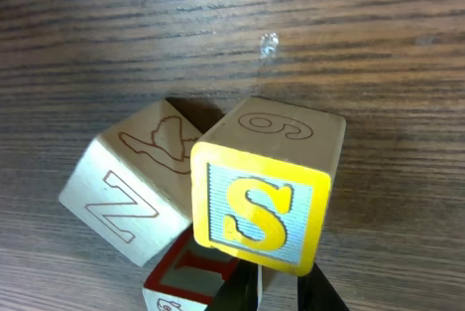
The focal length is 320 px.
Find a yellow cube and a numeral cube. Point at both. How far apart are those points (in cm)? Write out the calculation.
Yellow cube: pixel (266, 155), depth ≈ 6.3 cm
Numeral cube: pixel (125, 193), depth ≈ 7.8 cm
Difference across the image ≈ 3.6 cm
Depth difference = 7.8 - 6.3 = 1.5 cm
Total distance = √(difference across the image² + depth difference²) = √(3.6² + 1.5²) = 3.9 cm
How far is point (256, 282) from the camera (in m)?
0.087
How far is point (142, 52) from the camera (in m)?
0.093
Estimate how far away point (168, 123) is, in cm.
9.1
